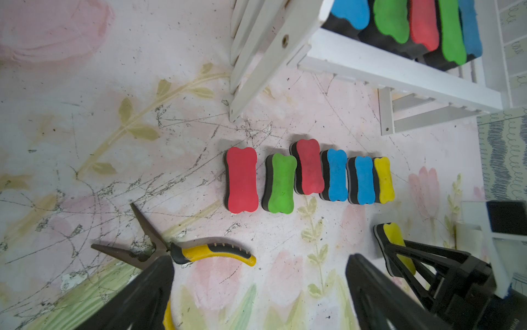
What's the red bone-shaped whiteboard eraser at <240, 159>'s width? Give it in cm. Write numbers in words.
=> Four centimetres.
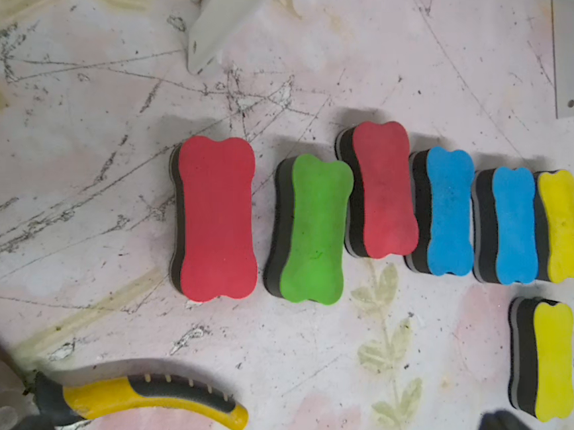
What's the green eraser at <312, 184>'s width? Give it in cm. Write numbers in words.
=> Four centimetres.
